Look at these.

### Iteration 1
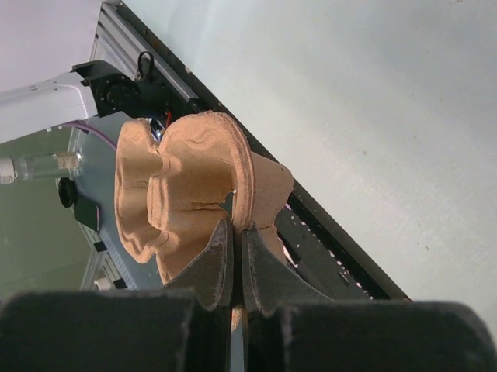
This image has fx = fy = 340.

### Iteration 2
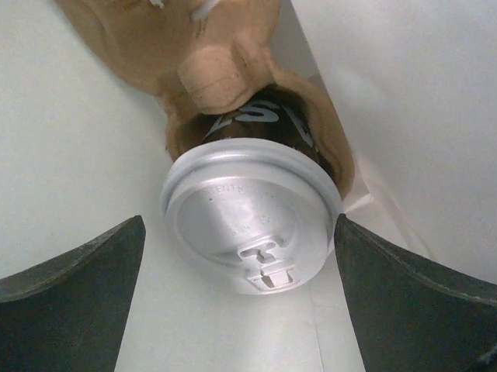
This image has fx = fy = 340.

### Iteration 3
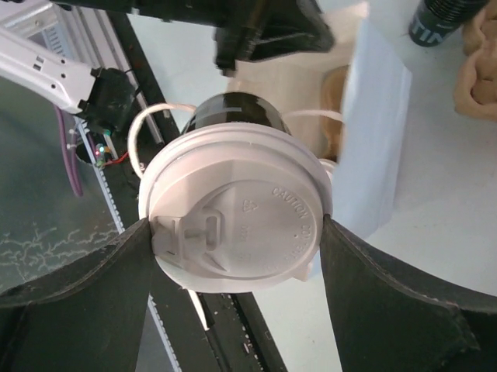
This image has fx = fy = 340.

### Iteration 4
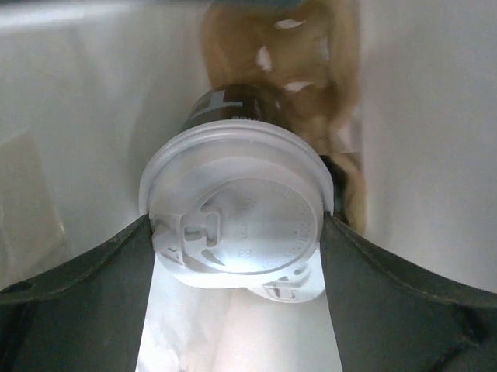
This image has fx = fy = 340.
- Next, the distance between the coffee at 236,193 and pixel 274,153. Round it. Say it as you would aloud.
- two centimetres
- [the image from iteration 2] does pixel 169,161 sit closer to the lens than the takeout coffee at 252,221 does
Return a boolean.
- false
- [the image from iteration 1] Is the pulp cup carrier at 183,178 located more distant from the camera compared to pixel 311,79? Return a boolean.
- false
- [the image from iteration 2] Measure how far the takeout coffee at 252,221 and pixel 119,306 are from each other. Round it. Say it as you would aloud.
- seven centimetres
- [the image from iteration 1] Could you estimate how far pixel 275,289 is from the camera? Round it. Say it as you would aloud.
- seven centimetres
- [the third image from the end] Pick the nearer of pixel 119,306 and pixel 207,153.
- pixel 119,306
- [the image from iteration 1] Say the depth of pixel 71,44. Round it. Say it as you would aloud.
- seventy-four centimetres
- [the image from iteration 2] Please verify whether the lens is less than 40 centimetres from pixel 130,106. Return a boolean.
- true
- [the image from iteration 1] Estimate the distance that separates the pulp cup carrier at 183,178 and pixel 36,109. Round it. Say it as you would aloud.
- forty centimetres
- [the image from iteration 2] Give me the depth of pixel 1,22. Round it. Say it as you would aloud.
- twenty centimetres
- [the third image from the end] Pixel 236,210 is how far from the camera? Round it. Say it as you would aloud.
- fifteen centimetres
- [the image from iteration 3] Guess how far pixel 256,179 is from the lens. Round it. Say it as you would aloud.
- thirteen centimetres
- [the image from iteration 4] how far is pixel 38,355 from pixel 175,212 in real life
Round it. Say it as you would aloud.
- eight centimetres
